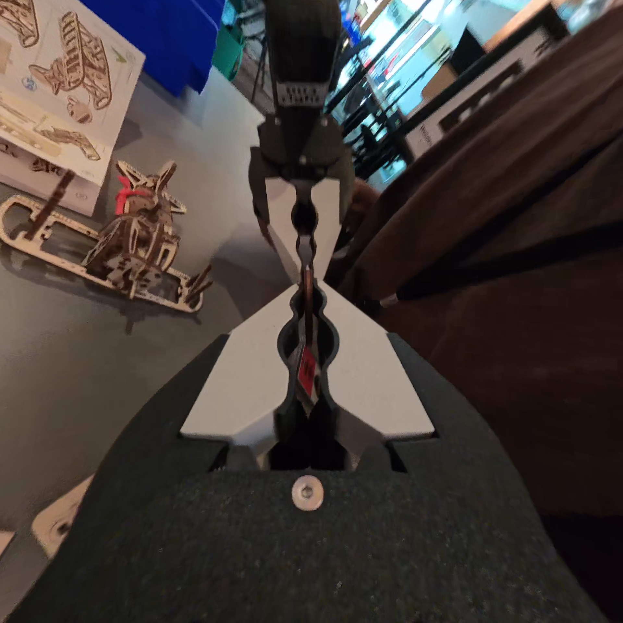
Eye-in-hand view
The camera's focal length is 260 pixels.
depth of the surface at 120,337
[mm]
The estimated depth of the surface at 120,337 from the camera is 186 mm.
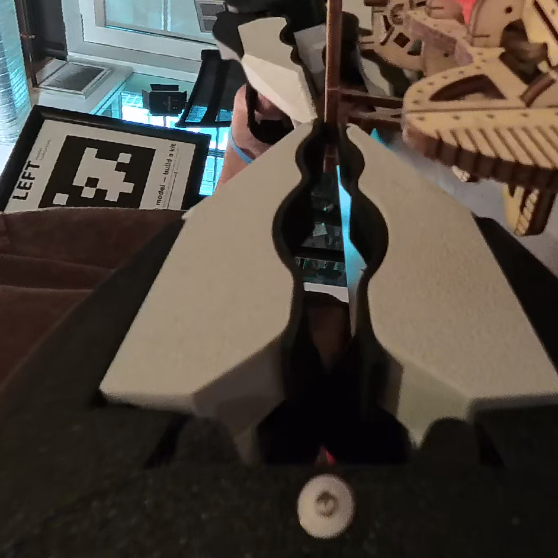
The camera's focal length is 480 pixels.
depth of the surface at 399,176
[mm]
The estimated depth of the surface at 399,176 from the camera is 103 mm.
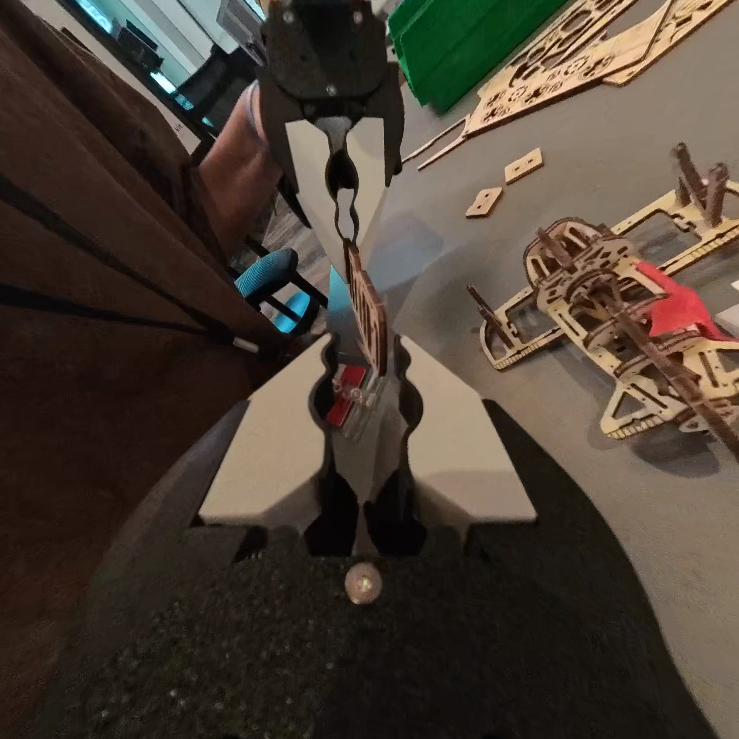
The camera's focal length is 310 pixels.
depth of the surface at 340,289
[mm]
The estimated depth of the surface at 340,289 from the camera is 389 mm.
